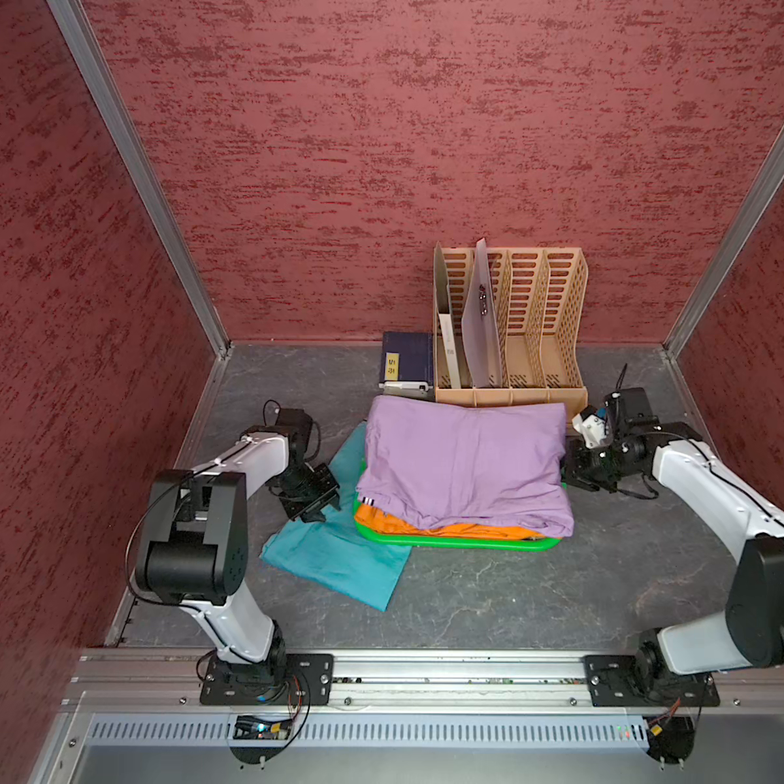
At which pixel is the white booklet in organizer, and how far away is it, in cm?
(449, 348), 92.4 cm
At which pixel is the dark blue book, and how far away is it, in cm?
(406, 355), 120.1 cm
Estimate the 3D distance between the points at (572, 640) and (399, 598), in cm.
30.3
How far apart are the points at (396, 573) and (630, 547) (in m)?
0.448
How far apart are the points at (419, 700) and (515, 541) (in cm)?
29.0
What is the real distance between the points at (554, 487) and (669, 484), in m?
0.221
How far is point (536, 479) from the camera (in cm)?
83.2
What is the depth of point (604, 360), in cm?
121.2
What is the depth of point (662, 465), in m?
0.610
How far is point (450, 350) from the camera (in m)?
0.929
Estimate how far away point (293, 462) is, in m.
0.726
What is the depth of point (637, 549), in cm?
89.8
